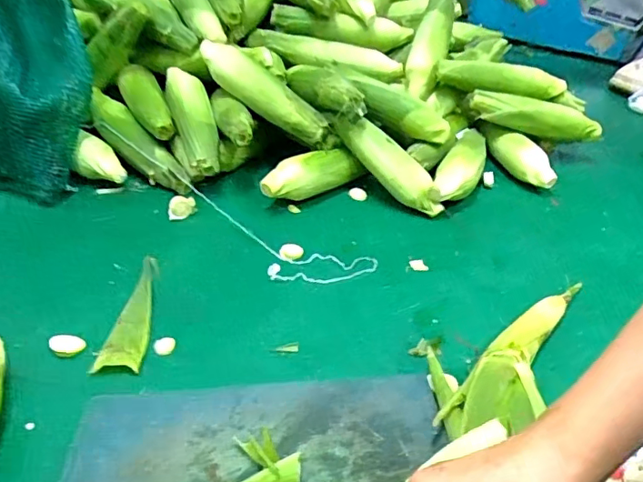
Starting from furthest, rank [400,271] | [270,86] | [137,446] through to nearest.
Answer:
[270,86]
[400,271]
[137,446]

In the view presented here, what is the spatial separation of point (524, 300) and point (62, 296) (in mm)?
534

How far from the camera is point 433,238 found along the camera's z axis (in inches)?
27.82

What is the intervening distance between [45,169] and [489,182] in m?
0.653

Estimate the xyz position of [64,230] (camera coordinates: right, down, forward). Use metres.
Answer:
(-0.340, -0.014, 0.728)

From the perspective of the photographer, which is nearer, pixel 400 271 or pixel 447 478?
pixel 447 478

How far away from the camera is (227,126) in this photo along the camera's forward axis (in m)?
0.739

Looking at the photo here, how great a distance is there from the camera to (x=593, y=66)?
4.466ft

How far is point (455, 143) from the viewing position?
83.5 cm

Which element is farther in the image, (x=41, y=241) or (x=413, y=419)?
(x=41, y=241)

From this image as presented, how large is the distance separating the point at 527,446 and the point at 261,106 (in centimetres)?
63.5

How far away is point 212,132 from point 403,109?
0.291 m

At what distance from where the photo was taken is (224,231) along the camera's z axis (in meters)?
0.702

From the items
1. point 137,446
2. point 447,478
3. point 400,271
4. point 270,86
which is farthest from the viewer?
point 270,86

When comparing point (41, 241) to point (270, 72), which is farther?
point (270, 72)

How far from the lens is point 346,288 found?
634 millimetres

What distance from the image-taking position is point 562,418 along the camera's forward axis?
0.271 meters

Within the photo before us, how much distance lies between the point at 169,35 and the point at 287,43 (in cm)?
18.5

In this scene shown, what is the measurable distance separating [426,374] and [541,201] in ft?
1.350

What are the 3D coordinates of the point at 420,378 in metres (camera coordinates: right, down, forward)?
(0.096, 0.134, 0.509)

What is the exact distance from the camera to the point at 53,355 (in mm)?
544

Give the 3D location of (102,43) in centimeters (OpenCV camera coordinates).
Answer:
(-35.7, -32.4, 89.5)

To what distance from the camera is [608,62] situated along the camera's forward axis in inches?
52.05
